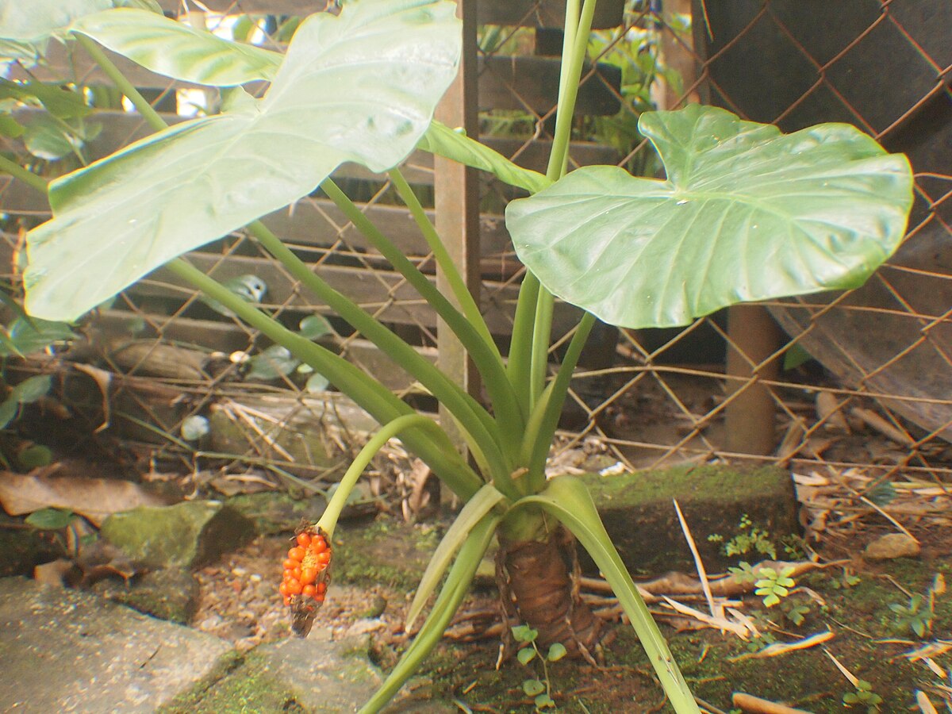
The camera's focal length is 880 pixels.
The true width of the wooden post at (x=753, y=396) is 0.08 metres.
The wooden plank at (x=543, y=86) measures 0.09 metres across.
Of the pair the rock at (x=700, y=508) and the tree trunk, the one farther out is the rock.
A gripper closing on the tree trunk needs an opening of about 0.09 metres.
